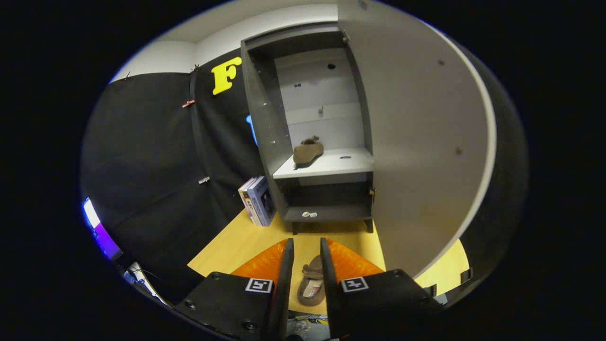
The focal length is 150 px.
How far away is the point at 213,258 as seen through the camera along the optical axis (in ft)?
1.64

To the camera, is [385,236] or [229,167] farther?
[229,167]

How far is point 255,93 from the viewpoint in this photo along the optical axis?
1.329 ft

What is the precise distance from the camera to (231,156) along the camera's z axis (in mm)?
874

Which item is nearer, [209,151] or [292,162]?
[292,162]

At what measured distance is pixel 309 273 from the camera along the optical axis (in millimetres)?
379

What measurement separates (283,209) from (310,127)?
16.53 inches

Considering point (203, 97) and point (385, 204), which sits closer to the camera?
point (385, 204)

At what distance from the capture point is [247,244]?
0.60m

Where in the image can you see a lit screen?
(97, 227)

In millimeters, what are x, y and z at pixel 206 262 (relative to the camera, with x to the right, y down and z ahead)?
(-435, 428, 467)

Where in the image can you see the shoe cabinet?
(265, 123)

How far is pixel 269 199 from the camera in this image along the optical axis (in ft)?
2.57

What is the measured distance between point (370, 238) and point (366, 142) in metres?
0.45

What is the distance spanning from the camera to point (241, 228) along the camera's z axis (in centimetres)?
72.3

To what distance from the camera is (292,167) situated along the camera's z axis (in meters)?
0.56

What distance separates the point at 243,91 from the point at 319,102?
48.0 centimetres

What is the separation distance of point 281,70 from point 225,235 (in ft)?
3.17

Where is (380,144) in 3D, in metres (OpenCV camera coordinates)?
(0.175, -0.087, 0.333)
